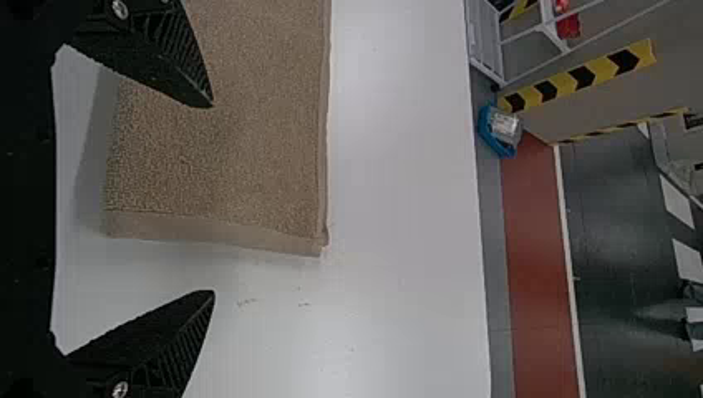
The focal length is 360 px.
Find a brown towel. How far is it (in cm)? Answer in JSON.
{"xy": [218, 169], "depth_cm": 26.2}
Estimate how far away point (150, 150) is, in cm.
23.4
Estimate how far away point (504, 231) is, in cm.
212.0
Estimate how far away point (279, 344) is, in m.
0.28
